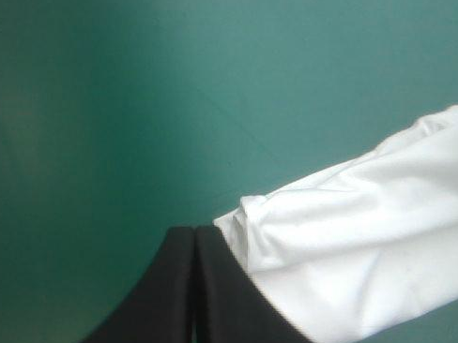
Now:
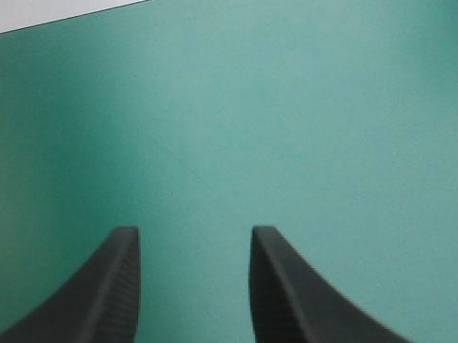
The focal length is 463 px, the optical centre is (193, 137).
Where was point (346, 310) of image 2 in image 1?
on the gripper
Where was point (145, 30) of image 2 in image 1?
out of view
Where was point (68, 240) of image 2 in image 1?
[111, 216]
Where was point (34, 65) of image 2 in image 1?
out of view
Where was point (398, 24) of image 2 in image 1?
out of view
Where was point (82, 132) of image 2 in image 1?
[125, 85]
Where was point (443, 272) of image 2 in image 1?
out of view
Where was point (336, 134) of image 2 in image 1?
[443, 97]
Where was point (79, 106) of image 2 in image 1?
[121, 51]
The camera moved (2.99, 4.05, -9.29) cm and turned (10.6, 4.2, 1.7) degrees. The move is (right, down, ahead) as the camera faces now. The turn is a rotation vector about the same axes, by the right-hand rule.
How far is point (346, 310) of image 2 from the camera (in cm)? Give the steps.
In image 1: it moves with the camera, so can't triangulate
Depth ≈ 7.9 cm
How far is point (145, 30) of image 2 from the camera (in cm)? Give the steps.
In image 1: out of view, so can't triangulate
Depth ≈ 61.7 cm
